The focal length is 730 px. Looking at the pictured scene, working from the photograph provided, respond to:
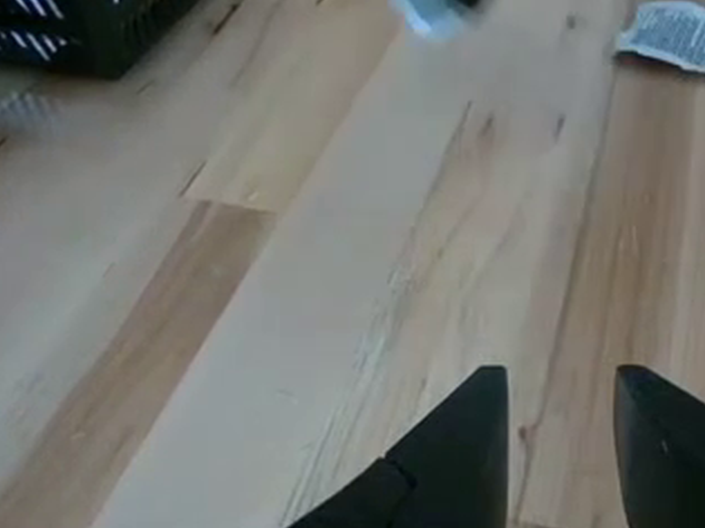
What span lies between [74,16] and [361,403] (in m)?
0.191

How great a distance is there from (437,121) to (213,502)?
6.36 inches

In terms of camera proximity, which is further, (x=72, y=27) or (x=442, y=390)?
(x=72, y=27)

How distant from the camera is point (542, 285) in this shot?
0.724ft

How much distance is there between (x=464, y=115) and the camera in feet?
0.928

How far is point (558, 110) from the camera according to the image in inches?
10.96

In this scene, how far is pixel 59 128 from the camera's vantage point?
30.5cm

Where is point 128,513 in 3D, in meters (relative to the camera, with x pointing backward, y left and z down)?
(-0.191, 0.054, 0.062)

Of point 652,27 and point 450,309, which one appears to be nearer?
point 450,309

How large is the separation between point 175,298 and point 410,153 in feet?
0.318

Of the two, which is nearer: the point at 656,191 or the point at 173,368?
the point at 173,368

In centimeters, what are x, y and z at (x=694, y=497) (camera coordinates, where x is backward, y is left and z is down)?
(-6.8, -3.5, 2.4)

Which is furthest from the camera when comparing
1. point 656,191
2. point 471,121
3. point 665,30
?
point 665,30

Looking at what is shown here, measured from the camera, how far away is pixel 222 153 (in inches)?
11.20

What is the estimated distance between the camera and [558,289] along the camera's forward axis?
218 millimetres

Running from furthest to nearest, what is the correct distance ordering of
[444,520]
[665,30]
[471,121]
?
1. [665,30]
2. [471,121]
3. [444,520]

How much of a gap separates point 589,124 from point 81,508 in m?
0.210

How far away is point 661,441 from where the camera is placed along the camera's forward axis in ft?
0.253

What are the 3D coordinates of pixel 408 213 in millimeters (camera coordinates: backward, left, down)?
(-250, -20, -17)

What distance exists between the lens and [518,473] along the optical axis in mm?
180

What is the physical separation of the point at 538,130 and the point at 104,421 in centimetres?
17.6

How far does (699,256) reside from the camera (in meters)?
0.219
